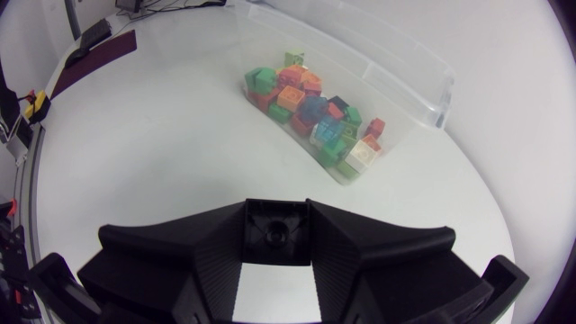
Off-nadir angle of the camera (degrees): 33 degrees
